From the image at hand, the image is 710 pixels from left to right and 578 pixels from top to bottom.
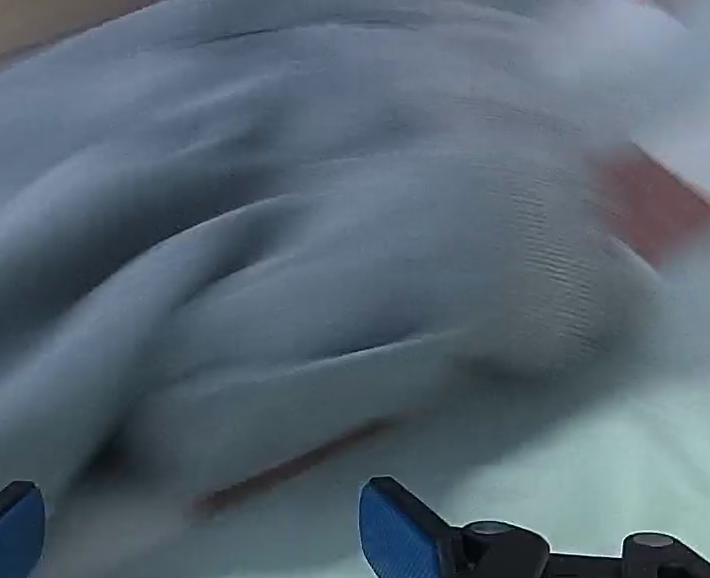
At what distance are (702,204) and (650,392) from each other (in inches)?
4.74

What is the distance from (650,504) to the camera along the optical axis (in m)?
0.212

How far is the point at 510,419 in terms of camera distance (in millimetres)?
236

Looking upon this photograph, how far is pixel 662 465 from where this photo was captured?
223mm

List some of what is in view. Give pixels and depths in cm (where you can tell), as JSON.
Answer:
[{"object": "crumpled grey garment", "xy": [214, 233]}, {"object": "pale green sheet", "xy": [662, 514], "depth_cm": 20.9}]

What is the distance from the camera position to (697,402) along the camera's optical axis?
24.1cm

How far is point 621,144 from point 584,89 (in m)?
0.055

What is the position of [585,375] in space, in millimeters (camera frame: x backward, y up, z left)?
(-250, -29, -83)

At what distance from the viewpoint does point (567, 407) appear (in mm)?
241

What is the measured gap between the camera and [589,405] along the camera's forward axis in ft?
0.790

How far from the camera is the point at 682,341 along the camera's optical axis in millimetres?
261

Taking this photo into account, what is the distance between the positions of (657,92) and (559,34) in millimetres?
85

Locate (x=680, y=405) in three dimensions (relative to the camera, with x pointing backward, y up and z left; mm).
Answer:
(-240, -39, -118)

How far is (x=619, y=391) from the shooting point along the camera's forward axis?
0.805ft
